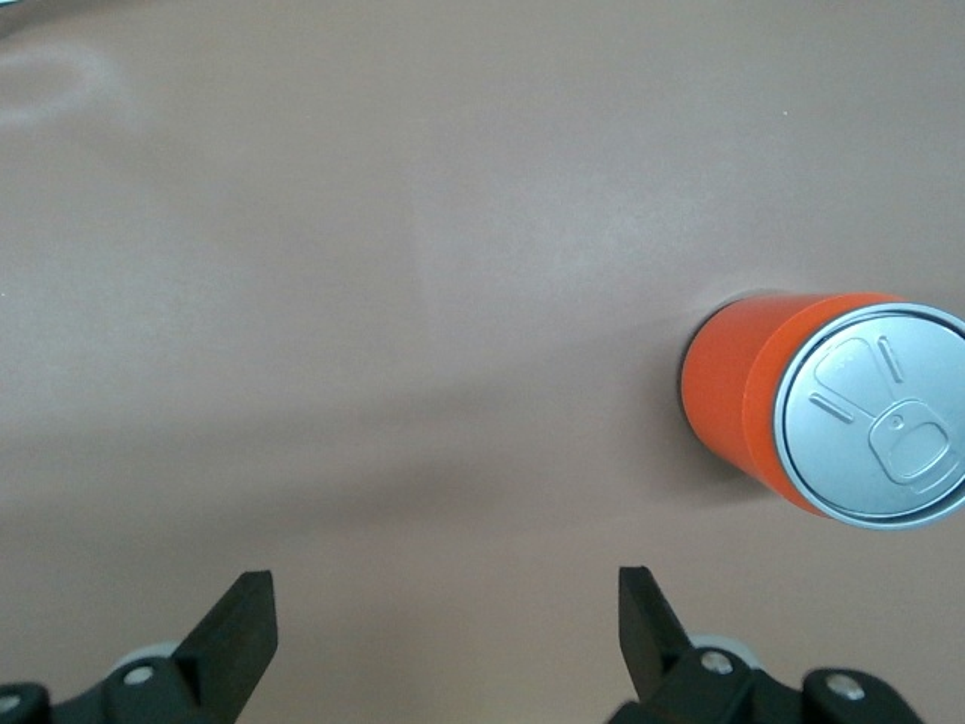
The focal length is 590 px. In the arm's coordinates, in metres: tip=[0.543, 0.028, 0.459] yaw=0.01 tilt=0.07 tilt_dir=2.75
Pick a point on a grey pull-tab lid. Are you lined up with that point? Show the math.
Grey pull-tab lid: at (869, 415)
Where the gripper would land: (500, 380)
Gap right in the picture ≈ 0.277 m
Gap up in the picture ≈ -0.004 m
Picture right, in the arm's axes = (cos(yaw), sin(yaw)) = (cos(0.01), sin(0.01)) = (1.000, 0.010)
Picture up, in the arm's axes = (-sin(yaw), cos(yaw)) = (-0.010, 1.000)
Move = gap right × picture right + gap up × picture up = 0.277 × (1.000, 0.010) + (-0.004) × (-0.010, 1.000) = (0.277, -0.001) m
Target = tip + move = (0.543, 0.028) + (0.277, -0.001) = (0.820, 0.027) m
Distance to move = √(0.277² + (-0.001)²) = 0.277 m
Lined up (within 0.02 m)? 0.277 ≥ 0.02, so no
